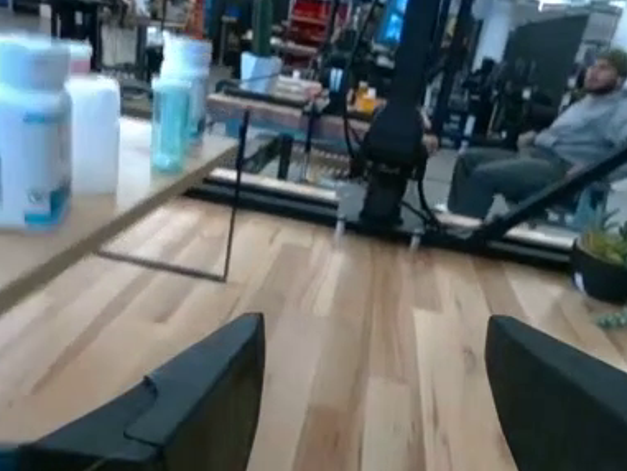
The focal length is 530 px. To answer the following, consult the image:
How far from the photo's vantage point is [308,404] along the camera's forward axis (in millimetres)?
391

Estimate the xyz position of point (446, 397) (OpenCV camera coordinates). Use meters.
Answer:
(0.108, 0.131, 0.423)

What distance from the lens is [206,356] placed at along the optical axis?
8.4cm

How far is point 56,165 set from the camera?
0.246 metres

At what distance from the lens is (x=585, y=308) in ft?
2.068

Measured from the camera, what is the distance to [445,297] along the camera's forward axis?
1.971 feet

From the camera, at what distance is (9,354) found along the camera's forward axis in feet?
1.281

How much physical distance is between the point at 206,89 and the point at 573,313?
476mm

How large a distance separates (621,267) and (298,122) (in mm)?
1245

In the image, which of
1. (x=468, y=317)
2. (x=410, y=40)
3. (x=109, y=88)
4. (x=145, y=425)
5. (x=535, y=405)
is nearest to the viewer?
(x=145, y=425)

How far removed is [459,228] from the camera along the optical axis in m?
0.766

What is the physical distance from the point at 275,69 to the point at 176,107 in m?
1.614

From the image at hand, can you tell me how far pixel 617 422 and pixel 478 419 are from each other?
37.2 cm

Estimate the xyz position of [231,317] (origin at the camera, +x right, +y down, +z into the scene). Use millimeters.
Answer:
(-75, 75, 491)

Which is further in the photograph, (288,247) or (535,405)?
(288,247)

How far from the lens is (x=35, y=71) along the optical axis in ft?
0.749

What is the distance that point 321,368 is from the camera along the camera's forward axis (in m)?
0.436

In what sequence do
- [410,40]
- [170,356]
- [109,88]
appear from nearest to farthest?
[109,88] < [170,356] < [410,40]

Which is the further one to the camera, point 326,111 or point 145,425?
point 326,111

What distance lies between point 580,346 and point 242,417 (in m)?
0.542

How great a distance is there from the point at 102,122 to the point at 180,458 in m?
0.273

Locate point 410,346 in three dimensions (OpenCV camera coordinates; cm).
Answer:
(9.0, 10.3, 48.9)

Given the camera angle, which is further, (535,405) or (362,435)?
(362,435)
